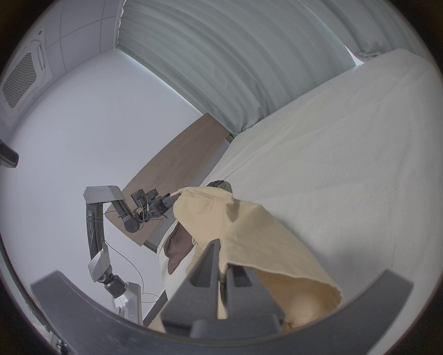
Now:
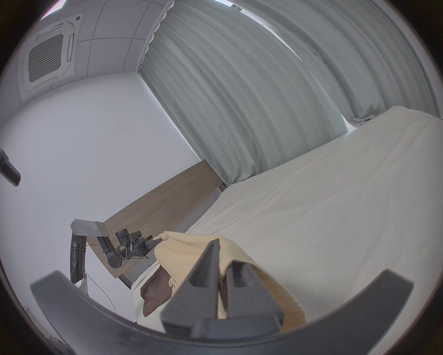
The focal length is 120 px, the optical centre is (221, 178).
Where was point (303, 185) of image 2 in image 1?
[316, 112]
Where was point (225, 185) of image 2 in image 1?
[233, 135]
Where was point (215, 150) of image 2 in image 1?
[216, 100]
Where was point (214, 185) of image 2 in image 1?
[221, 137]
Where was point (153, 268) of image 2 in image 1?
[174, 225]
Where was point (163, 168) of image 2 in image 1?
[165, 129]
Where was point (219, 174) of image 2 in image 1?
[225, 125]
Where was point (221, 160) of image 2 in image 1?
[225, 109]
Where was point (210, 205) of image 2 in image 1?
[221, 157]
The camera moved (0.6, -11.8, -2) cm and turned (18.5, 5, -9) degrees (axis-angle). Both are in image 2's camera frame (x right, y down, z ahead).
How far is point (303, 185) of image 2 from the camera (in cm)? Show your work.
Match in image 1: (316, 112)
Lens distortion: too large to triangulate
Depth by eye ~ 53.7 cm
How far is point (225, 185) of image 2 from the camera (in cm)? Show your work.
Match in image 1: (233, 135)
Lens distortion: small
With the camera's turn undone = (233, 135) rotated by (-18.5, -5, 9) degrees = (225, 177)
Shift in y = 177 - 185 = -8 px, too small to triangulate
Depth by eye ~ 155.7 cm
